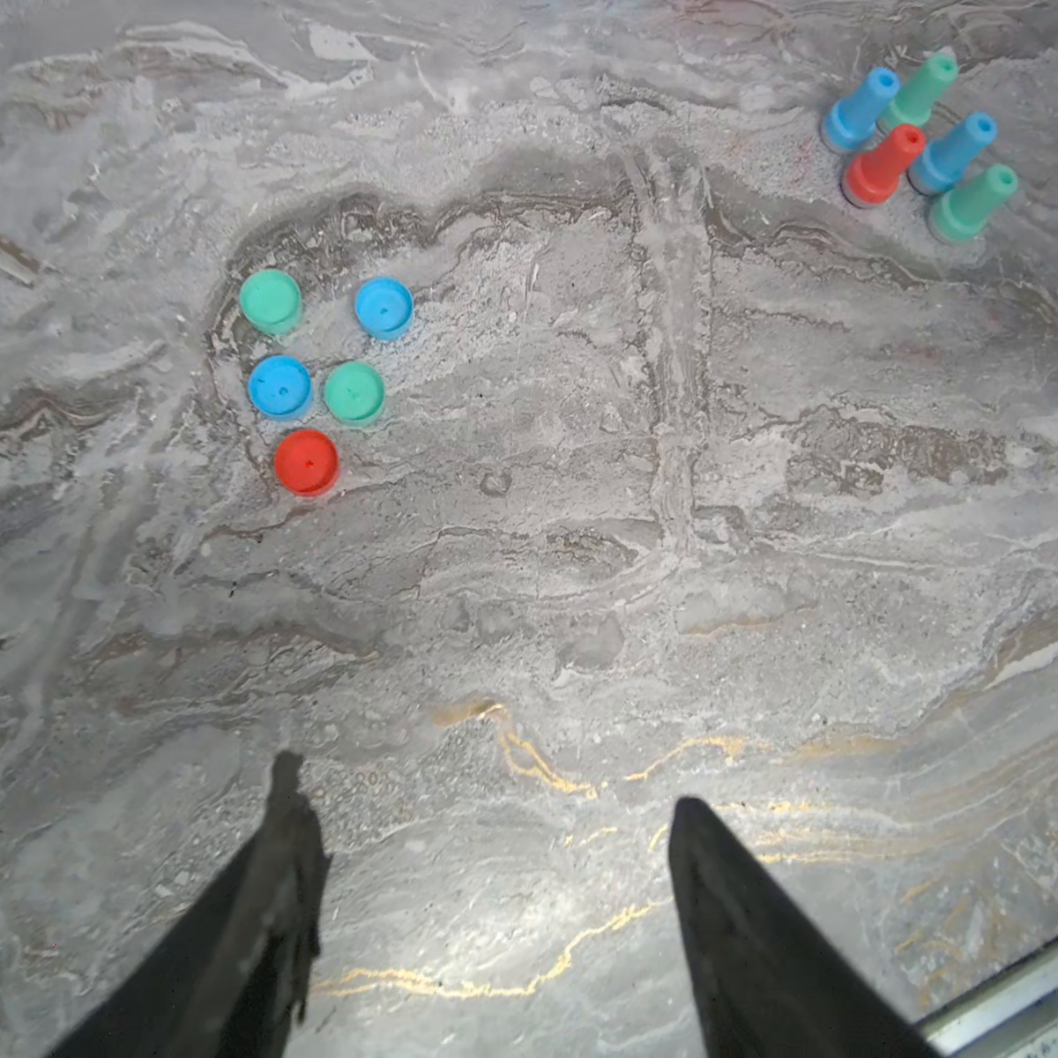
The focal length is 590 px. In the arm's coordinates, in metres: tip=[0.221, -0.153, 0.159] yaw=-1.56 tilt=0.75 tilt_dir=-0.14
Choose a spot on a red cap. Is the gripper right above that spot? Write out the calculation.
Red cap: pixel (308, 463)
Where the gripper would land: (446, 737)
Error right in the picture ≈ -0.061 m
Error up in the picture ≈ 0.104 m
Picture right, in the arm's axes = (cos(yaw), sin(yaw)) = (cos(-1.56), sin(-1.56)) = (0.011, -1.000)
Picture up, in the arm's axes = (-sin(yaw), cos(yaw)) = (1.000, 0.011)
Move = error right · picture right + error up · picture up = -0.061 · (0.011, -1.000) + 0.104 · (1.000, 0.011) = (0.103, 0.062) m
New position = tip + move = (0.221, -0.153) + (0.103, 0.062) = (0.324, -0.091) m
Distance to move = √(0.103² + 0.062²) = 0.120 m
Lined up (within 0.02 m)? 0.120 ≥ 0.02, so no
